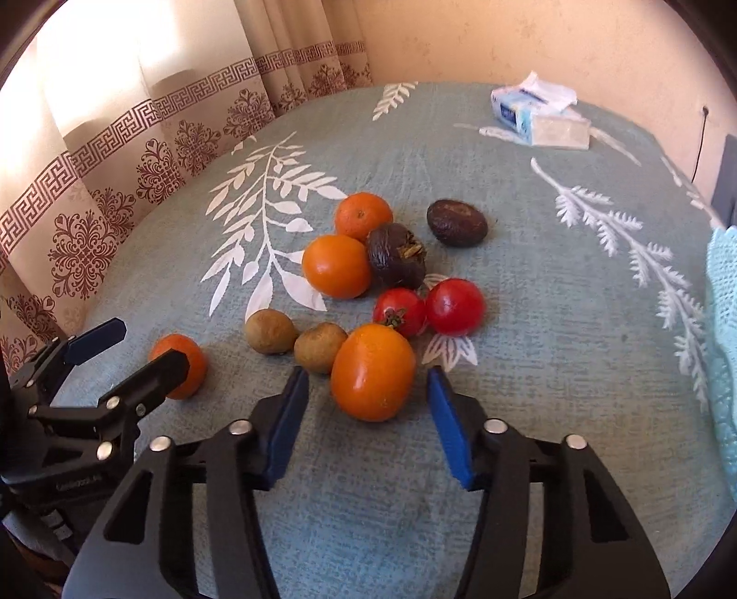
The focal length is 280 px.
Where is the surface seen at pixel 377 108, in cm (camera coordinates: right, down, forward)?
(2.1, -32.3, 39.2)

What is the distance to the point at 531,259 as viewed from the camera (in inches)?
6.15

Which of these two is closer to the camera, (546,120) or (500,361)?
(500,361)

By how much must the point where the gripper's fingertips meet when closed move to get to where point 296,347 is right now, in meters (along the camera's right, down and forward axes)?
(-0.034, -0.015, 0.005)

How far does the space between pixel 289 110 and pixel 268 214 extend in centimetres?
43.5

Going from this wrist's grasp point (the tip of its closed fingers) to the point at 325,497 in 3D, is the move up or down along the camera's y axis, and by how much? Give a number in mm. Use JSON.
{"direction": "down", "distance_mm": 46}

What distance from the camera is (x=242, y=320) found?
0.173m

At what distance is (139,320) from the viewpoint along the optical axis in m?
0.196

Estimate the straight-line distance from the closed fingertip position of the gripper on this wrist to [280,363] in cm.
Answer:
5.1

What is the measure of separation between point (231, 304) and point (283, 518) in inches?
5.70

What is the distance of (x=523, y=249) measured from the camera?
163 millimetres

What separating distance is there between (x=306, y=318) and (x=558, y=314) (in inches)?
5.74

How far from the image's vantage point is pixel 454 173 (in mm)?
230

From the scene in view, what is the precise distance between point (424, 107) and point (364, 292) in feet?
1.193

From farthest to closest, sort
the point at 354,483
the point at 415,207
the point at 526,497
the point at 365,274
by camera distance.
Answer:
the point at 415,207
the point at 365,274
the point at 354,483
the point at 526,497

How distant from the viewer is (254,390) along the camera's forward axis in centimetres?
14.0

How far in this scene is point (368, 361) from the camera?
0.343 feet

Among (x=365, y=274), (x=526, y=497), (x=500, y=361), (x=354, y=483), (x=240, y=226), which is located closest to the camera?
(x=526, y=497)

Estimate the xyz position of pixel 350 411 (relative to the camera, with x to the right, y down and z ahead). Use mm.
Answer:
(-6, 44, 108)

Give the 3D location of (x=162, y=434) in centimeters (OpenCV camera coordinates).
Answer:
(-12.5, 8.1, 12.8)

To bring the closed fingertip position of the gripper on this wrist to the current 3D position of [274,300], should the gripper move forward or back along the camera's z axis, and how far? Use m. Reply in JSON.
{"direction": "forward", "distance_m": 0.051}

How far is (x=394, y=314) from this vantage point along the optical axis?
0.423 feet

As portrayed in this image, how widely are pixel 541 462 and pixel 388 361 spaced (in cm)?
6.5

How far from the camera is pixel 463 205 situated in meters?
0.171

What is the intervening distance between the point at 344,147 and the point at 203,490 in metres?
0.361

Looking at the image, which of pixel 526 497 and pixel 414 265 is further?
pixel 414 265

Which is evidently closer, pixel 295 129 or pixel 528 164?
pixel 528 164
